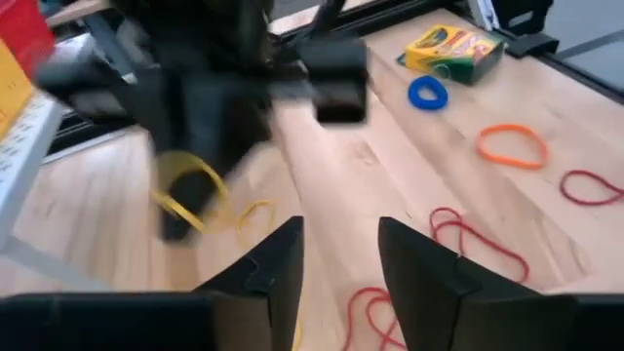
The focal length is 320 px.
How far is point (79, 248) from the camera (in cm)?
34.5
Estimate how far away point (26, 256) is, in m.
0.199
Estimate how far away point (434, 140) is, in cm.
33.6
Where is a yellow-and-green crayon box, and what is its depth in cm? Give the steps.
Pixel: (455, 53)
Edge pixels: (413, 42), (495, 64)
Span in pixels = sqrt((495 - 413)^2 + (64 - 42)^2) = 85 px
True span: about 10.5 cm
Depth = focal length * true span / span in pixels = 320 * 10.5 / 85 = 39.5 cm
